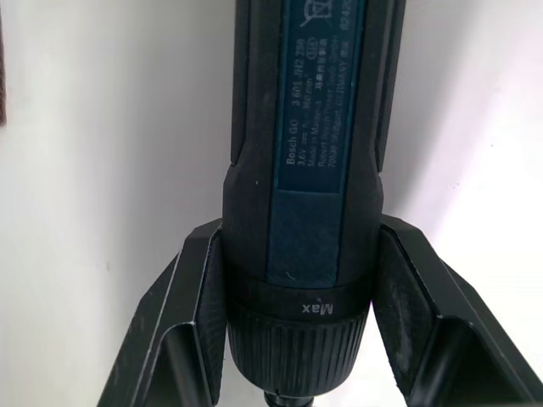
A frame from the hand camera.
1. What depth would a depth sensor at the camera report for the spot at x=455, y=174?
(A) 19.8 centimetres
(B) 10.2 centimetres
(B)
2. Would you say the spot at x=69, y=282 is behind the spot at x=456, y=328, depth-wise, from the camera's view?
(A) No
(B) Yes
(B)
3. How far does the spot at x=366, y=145 lie from the point of view of this shot?
(A) 2.2 centimetres
(B) 3.8 centimetres
(C) 6.7 centimetres
(C)
